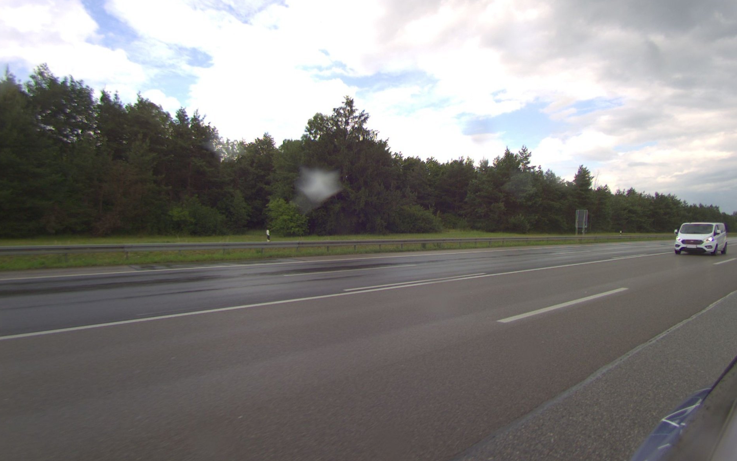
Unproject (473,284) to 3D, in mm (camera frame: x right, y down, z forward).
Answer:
(2754, 1368, 10278)

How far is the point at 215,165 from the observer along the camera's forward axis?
38.5m

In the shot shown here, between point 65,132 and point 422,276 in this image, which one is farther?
point 65,132

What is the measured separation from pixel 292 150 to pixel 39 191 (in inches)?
771

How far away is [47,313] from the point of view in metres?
6.66

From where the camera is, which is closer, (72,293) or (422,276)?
(72,293)

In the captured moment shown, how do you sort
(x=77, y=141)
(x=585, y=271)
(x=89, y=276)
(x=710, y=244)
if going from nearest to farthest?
(x=89, y=276)
(x=585, y=271)
(x=710, y=244)
(x=77, y=141)

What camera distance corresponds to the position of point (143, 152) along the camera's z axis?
3126 cm

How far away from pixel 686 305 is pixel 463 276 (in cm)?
551

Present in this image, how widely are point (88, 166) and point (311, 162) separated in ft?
57.8

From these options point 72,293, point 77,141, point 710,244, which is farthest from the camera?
point 77,141

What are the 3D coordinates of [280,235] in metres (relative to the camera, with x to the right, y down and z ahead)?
(-7.89, 0.38, 34.62)

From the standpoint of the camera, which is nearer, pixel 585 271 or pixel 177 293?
pixel 177 293

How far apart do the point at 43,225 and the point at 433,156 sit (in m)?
56.8

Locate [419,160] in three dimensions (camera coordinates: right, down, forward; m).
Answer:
(7.82, -10.34, 59.73)

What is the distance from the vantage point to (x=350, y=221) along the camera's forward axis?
36.2 metres

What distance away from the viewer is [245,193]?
42047 mm

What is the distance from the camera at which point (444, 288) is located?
9631mm

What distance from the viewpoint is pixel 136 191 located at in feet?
102

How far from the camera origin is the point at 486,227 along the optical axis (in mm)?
54517

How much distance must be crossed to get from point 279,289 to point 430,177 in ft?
198

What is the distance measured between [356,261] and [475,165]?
59.5 meters

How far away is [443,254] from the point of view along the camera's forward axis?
21.6 meters
